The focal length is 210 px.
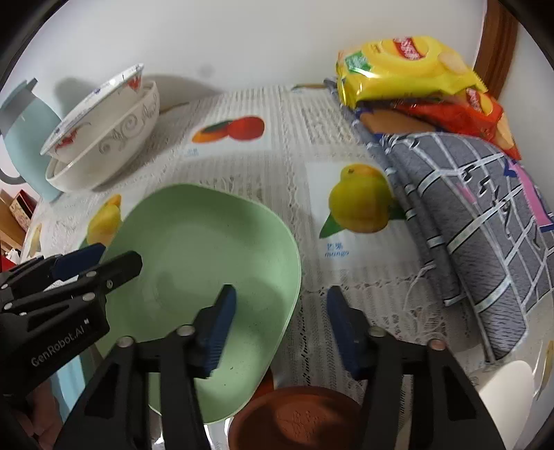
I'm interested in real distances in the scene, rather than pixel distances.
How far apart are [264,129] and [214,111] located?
0.305 ft

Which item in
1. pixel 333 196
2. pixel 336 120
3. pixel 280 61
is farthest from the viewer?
pixel 280 61

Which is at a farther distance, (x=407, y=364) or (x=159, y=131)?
(x=159, y=131)

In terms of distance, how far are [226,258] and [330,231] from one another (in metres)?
0.07

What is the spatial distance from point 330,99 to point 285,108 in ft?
0.22

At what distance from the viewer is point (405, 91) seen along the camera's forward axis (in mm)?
163

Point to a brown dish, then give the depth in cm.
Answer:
[297, 418], 8.2 cm

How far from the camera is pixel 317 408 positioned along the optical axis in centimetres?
8.1

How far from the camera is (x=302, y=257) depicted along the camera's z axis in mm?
142

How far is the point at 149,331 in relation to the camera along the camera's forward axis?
120 mm

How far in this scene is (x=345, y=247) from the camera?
144 mm

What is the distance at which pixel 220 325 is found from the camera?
0.08m

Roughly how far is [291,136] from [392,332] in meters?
0.20

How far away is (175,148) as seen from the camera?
0.680 feet

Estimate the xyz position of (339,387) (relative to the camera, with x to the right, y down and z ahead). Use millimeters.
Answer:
(35, 92, 102)

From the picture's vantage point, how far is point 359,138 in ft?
0.64

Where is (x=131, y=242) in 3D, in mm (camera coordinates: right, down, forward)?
(-115, 5, 134)

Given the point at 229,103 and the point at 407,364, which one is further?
the point at 229,103
